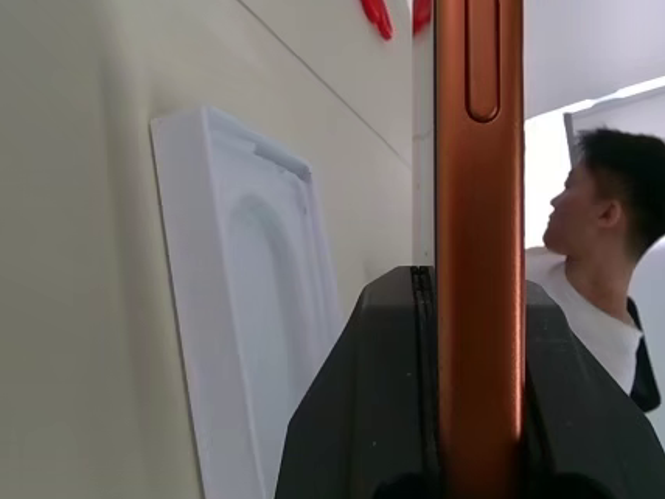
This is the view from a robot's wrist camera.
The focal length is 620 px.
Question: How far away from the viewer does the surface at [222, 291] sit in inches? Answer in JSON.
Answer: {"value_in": 8.5}

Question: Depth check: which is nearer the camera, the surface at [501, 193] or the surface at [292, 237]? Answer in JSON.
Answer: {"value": "surface at [501, 193]"}

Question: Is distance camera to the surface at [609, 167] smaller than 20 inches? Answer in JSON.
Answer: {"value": false}

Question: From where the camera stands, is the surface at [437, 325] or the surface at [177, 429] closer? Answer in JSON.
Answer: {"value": "surface at [437, 325]"}

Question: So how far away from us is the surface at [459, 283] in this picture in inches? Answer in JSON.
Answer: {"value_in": 2.4}

